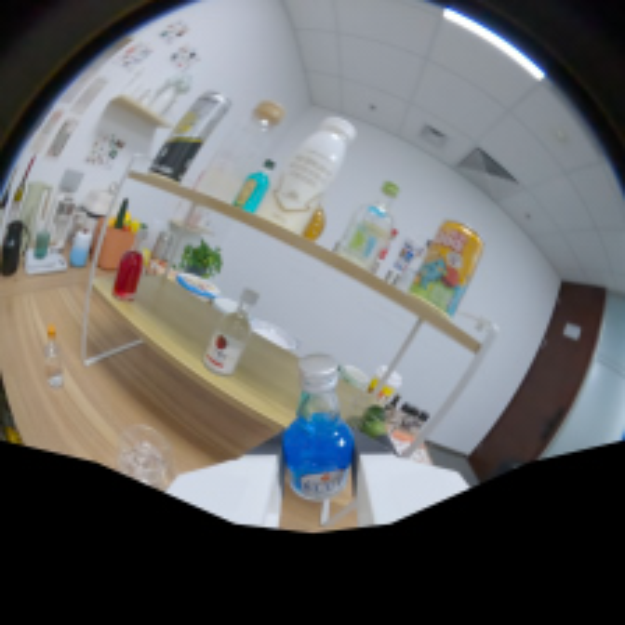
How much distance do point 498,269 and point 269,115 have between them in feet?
8.15

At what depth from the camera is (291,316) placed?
2124 millimetres

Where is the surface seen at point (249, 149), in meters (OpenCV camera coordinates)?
(-0.070, -0.184, 0.219)

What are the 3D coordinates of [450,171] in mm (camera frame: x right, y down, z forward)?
(1327, -1374, 1756)

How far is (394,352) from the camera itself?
81.45 inches

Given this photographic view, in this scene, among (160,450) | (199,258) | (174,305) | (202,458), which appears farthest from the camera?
(199,258)

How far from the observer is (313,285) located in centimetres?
206.0

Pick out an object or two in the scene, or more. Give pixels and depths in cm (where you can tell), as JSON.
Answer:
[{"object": "long wooden shelf", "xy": [336, 258], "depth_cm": 20.2}, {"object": "yellow carton", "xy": [450, 266], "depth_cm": 19.7}, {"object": "tall white bottle", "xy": [313, 174], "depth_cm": 21.2}, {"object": "clear red-labelled bottle", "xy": [230, 336]}]

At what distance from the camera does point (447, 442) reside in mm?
2159

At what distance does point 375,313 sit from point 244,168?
191.8cm

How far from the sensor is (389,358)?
6.827ft

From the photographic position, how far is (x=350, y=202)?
1921 mm

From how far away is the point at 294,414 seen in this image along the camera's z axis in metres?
0.26

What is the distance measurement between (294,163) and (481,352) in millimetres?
261

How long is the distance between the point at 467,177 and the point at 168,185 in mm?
2528

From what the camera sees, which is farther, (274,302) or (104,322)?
(274,302)

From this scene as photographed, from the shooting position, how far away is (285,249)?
2040 millimetres

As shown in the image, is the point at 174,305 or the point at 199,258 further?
the point at 199,258
